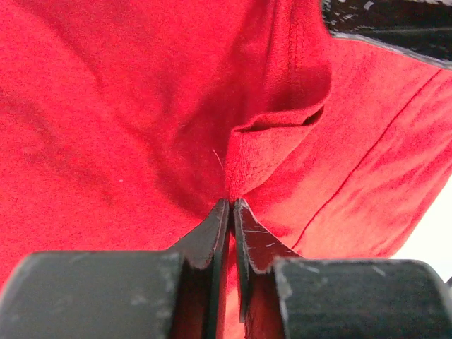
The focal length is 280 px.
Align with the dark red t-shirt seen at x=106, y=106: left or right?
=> left
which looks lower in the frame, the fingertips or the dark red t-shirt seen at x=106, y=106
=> the fingertips
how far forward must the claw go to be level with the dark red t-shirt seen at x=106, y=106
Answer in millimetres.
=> around 32 millimetres
